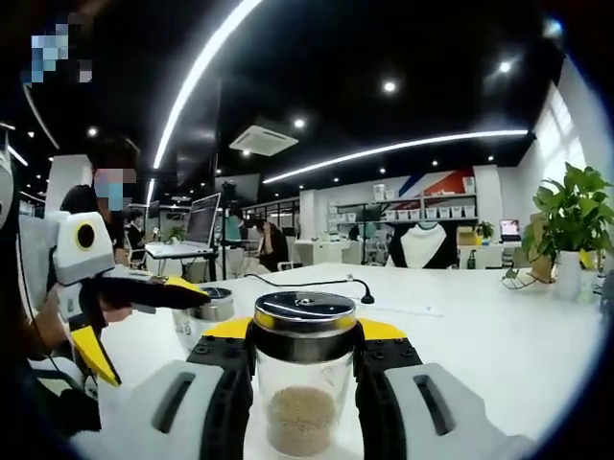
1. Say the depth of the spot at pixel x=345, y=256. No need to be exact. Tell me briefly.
4.0 m.
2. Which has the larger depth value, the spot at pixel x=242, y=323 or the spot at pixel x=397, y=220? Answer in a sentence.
The spot at pixel x=397, y=220 is further.
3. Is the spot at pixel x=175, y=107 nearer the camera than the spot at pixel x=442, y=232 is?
nope
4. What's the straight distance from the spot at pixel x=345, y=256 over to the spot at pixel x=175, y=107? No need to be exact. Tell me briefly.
Best guess: 3.9 m.
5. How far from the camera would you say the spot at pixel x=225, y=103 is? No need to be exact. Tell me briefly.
Maybe 2.4 m.
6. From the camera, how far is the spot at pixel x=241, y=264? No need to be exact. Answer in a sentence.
It's roughly 2.1 m from the lens.
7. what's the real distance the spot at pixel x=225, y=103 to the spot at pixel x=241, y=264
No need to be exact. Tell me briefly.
Straight line: 2.2 m.
